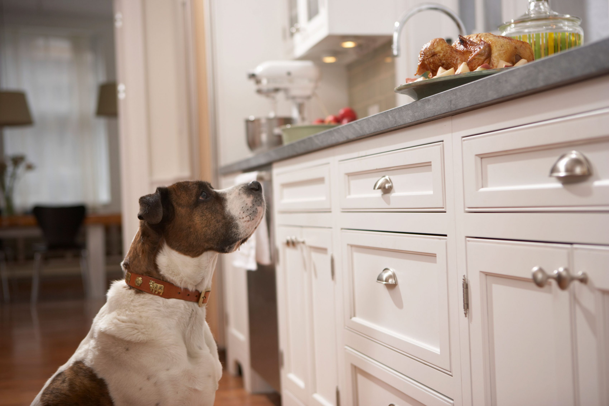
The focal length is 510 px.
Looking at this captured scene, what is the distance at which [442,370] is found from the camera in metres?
1.08

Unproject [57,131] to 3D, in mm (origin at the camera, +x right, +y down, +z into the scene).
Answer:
(-3631, -1058, 7508)

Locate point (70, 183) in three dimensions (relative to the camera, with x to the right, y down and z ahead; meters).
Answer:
(-3.47, -0.28, 7.56)

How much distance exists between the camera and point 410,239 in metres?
1.18

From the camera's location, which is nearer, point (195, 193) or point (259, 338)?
point (195, 193)

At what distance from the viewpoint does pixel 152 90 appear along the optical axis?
4125 millimetres

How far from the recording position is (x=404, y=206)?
120 centimetres

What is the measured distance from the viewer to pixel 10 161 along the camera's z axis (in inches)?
281

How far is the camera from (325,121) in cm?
227

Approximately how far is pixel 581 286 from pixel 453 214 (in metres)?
0.31

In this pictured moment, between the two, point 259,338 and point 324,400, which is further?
point 259,338

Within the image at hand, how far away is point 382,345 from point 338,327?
261 mm

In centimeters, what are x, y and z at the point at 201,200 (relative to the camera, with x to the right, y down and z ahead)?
(-30, -1, 147)

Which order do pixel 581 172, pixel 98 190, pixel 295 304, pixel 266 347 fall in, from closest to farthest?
pixel 581 172, pixel 295 304, pixel 266 347, pixel 98 190

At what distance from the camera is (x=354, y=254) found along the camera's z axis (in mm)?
1467

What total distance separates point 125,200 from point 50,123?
13.9 ft

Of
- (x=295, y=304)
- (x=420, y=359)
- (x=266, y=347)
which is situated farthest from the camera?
(x=266, y=347)

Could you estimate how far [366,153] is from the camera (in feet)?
4.48

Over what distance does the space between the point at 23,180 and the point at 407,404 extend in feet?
24.5

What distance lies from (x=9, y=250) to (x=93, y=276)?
1.62 m

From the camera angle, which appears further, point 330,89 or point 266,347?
point 330,89

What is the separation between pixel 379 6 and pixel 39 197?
21.3ft

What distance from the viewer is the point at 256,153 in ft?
9.64
